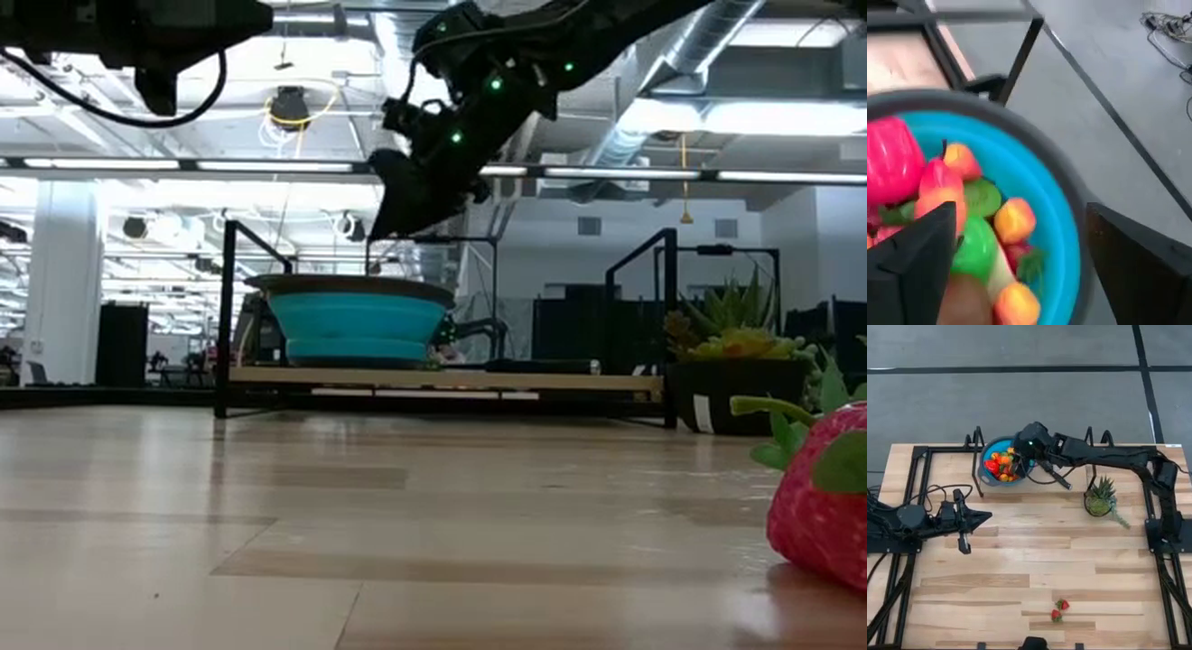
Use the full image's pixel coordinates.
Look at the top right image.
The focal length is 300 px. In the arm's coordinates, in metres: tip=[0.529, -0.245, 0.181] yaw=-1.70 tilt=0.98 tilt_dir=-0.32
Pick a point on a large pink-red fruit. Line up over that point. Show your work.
Large pink-red fruit: at (885, 163)
Spot straight below the gripper: (971, 272)
Gap right in the picture ≈ -0.062 m
Gap up in the picture ≈ 0.058 m
Picture right, in the arm's axes = (cos(yaw), sin(yaw)) = (cos(-1.70), sin(-1.70)) = (-0.129, -0.992)
Picture up, in the arm's axes = (-sin(yaw), cos(yaw)) = (0.992, -0.129)
Move = gap right * picture right + gap up * picture up = -0.062 * (-0.129, -0.992) + 0.058 * (0.992, -0.129) = (0.066, 0.054) m
Goal = tip + move = (0.529, -0.245) + (0.066, 0.054) = (0.595, -0.191) m
Distance to move = sqrt(0.066^2 + 0.054^2) = 0.085 m
Lined up to begin with (within 0.02 m)? 0.085 >= 0.02, so no
